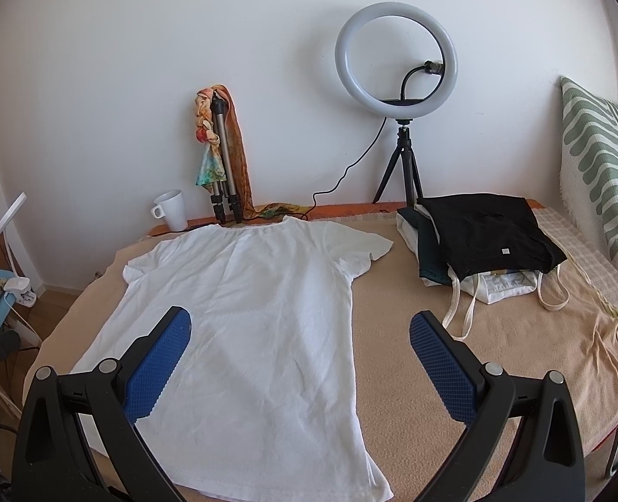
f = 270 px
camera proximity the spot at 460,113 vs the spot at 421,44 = The spot at 421,44
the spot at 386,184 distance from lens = 0.616 meters
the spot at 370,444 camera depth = 0.195 meters
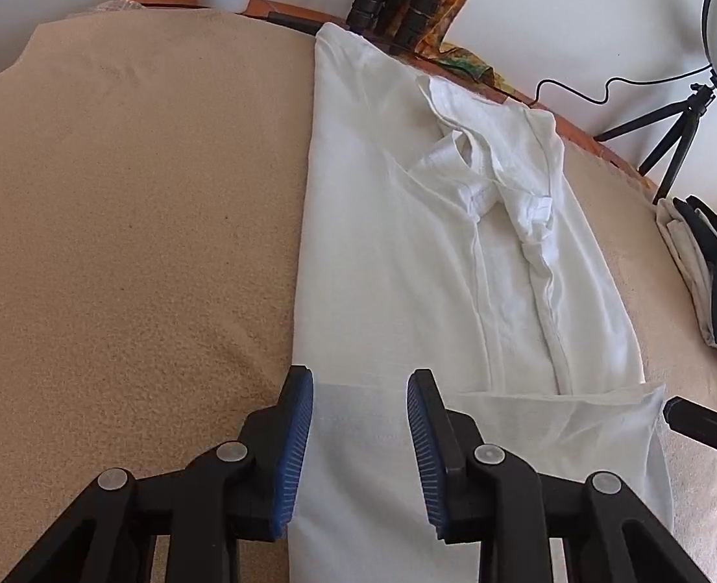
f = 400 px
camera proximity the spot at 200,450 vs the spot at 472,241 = The spot at 200,450
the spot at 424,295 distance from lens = 0.185 meters
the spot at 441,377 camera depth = 0.166 meters
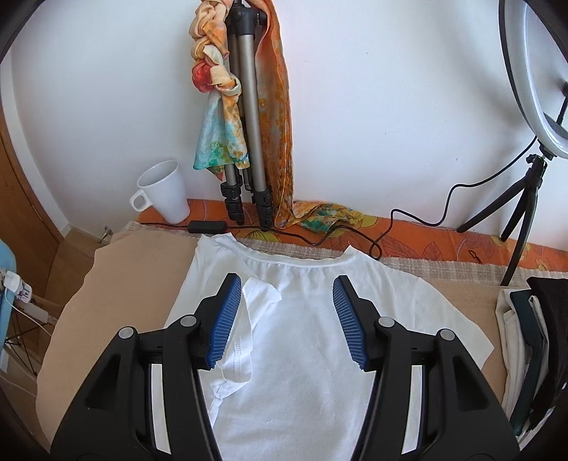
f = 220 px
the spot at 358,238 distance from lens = 0.306 meters
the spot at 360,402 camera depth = 0.142 meters
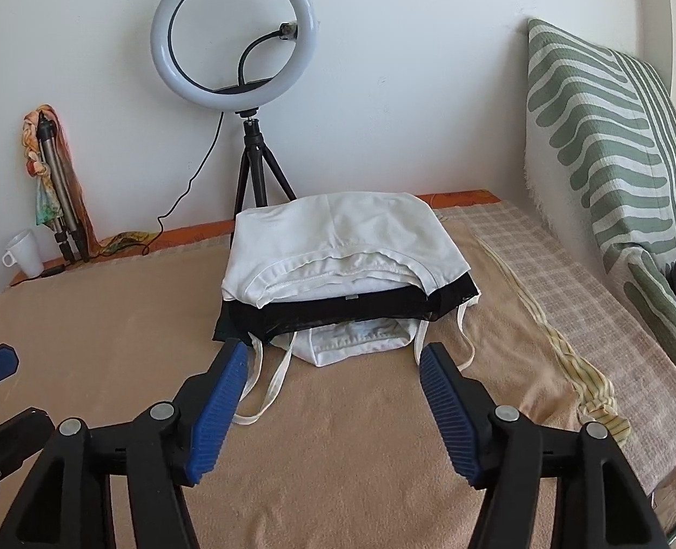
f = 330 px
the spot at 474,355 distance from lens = 0.315 meters
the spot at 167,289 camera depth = 0.446 meters
